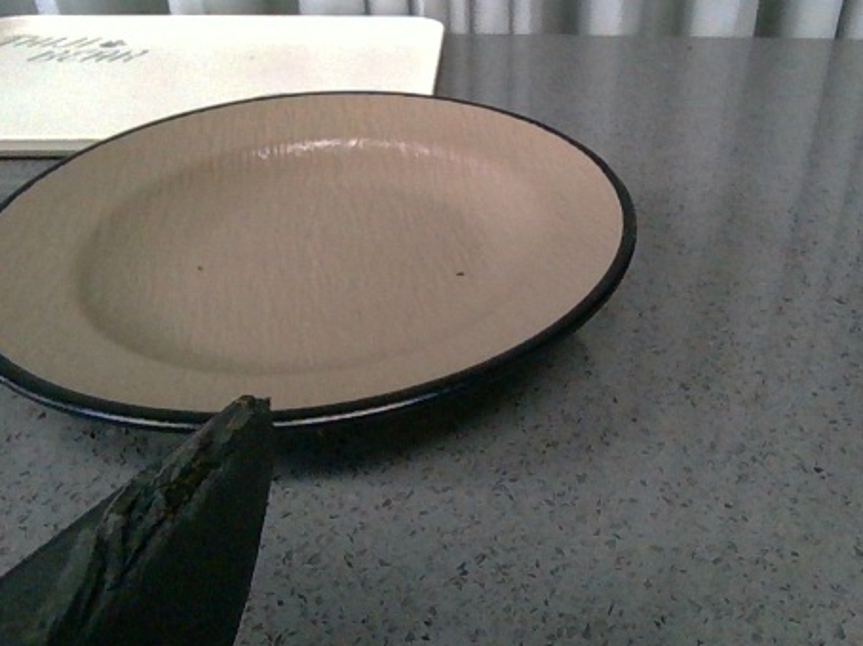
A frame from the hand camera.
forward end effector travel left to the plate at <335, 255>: 7 inches
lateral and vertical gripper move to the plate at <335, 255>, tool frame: 3 inches to the left and 3 inches down
